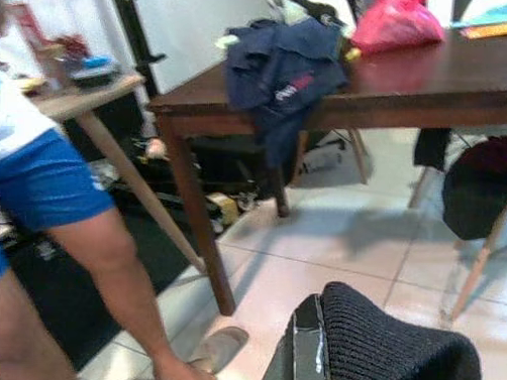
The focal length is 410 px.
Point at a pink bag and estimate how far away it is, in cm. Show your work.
Location: (393, 24)
Endpoints: (355, 30), (434, 16)
Span in pixels = √((434 − 355)² + (30 − 16)²) = 80 px
True span ≈ 18.4 cm
Distance from the camera = focal length × true span / span in pixels = 410 × 18.4 / 80 = 94.3 cm
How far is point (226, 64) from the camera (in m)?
0.80
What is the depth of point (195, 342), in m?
1.25
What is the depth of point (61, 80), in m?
1.00
